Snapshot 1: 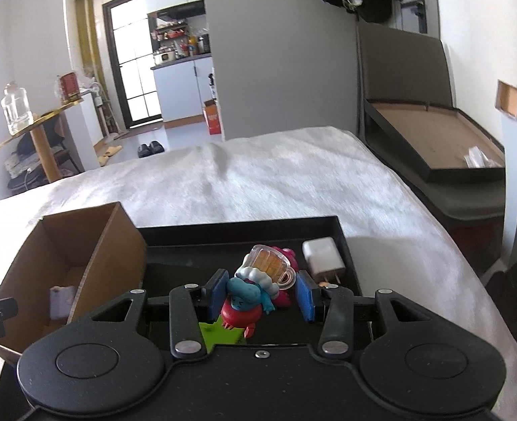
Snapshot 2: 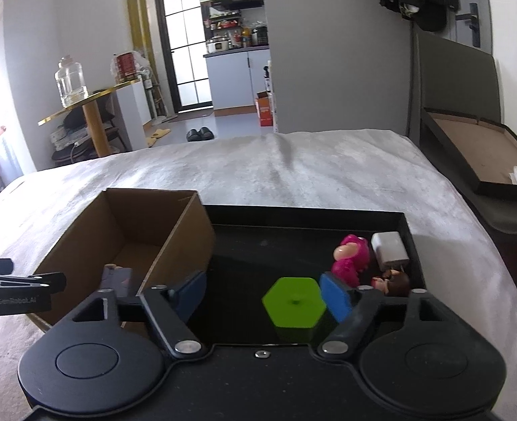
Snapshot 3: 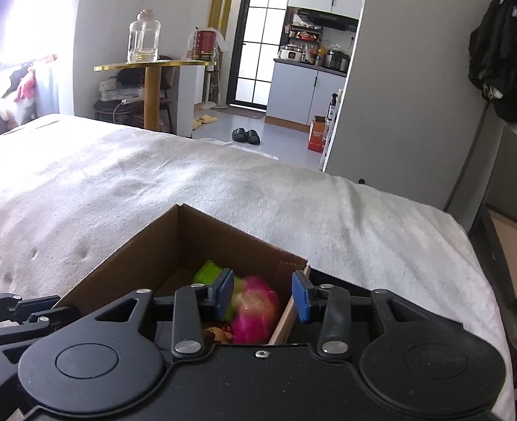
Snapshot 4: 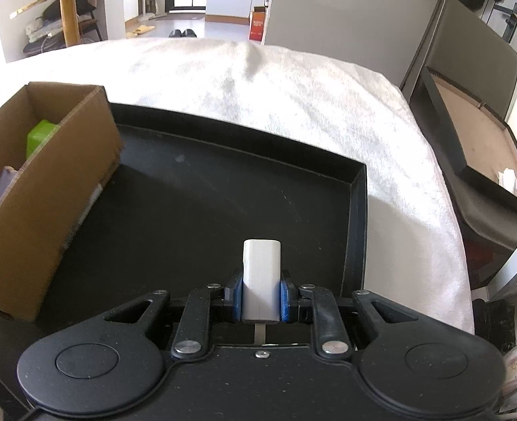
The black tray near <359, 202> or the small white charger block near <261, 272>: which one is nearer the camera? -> the small white charger block
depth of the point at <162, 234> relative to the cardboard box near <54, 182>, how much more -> 6.0 cm
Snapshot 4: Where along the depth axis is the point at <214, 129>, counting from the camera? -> 23.8 cm
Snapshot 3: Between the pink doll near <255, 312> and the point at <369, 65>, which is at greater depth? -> the point at <369, 65>
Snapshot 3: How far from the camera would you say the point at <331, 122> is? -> 155.5 cm
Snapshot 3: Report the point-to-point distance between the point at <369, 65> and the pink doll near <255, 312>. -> 137.6 cm
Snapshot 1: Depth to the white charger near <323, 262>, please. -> 24.0 cm
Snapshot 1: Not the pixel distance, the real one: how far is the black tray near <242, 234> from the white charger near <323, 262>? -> 10.3 cm
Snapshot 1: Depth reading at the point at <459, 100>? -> 56.7 cm
